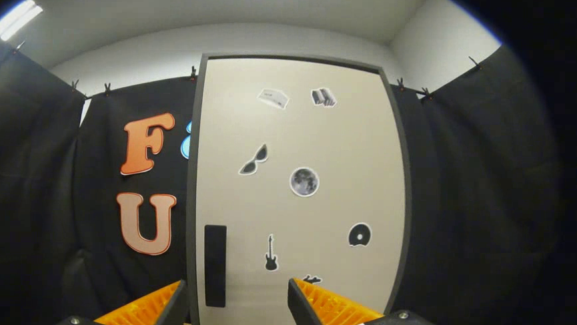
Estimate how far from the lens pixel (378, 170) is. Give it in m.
Approximately 0.330 metres.
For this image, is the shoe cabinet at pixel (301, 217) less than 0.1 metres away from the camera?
No
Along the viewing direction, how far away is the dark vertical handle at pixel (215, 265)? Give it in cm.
23.5 centimetres, roughly.
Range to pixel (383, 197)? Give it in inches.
Approximately 12.6 inches.
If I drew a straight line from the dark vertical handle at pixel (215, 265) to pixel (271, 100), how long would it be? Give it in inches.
The distance is about 11.2 inches.
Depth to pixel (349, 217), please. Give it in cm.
Estimated at 30.5 centimetres.
